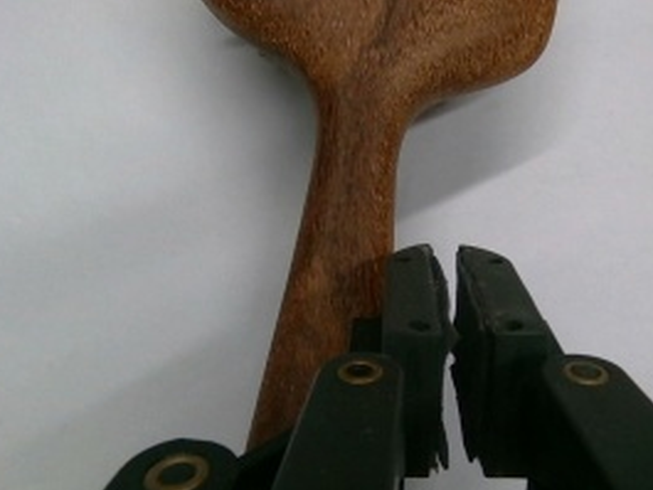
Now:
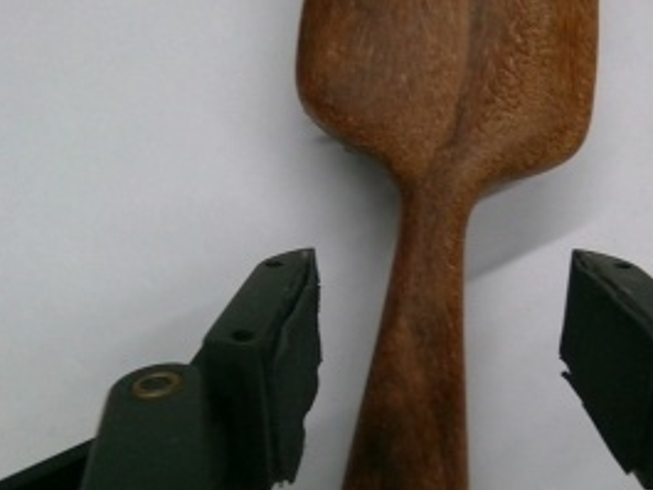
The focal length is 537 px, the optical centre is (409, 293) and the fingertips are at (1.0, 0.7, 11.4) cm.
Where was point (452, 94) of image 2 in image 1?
out of view
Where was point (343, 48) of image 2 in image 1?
out of view
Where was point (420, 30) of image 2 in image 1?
out of view
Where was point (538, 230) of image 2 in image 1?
[491, 155]
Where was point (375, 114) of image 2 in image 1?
[284, 0]
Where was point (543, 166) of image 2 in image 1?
[494, 77]
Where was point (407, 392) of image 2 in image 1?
[320, 348]
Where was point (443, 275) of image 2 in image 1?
[367, 208]
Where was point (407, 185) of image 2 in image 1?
[325, 94]
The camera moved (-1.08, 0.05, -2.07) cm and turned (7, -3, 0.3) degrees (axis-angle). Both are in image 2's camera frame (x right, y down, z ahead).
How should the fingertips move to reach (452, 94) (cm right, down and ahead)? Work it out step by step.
In image 1: out of view, so can't triangulate
Depth ≈ 13.2 cm
Right of the camera = (x − centre x) × depth / focal length = (452 − 409) × 13.2 / 537 = 1.1 cm
Down from the camera = (y − centre y) × depth / focal length = (94 − 293) × 13.2 / 537 = -4.9 cm
From the fingertips = (right, down, depth) − fingertips = (1.1, -4.9, 13.2) − (1.0, 0.7, 11.4) = (0.1, -5.6, 1.8) cm
Between the fingers? no
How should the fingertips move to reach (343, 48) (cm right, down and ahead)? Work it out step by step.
In image 1: out of view, so can't triangulate
Depth ≈ 13.5 cm
Right of the camera = (x − centre x) × depth / focal length = (343 − 409) × 13.5 / 537 = -1.7 cm
Down from the camera = (y − centre y) × depth / focal length = (48 − 293) × 13.5 / 537 = -6.2 cm
From the fingertips = (right, down, depth) − fingertips = (-1.7, -6.2, 13.5) − (1.0, 0.7, 11.4) = (-2.7, -6.9, 2.1) cm
Between the fingers? no
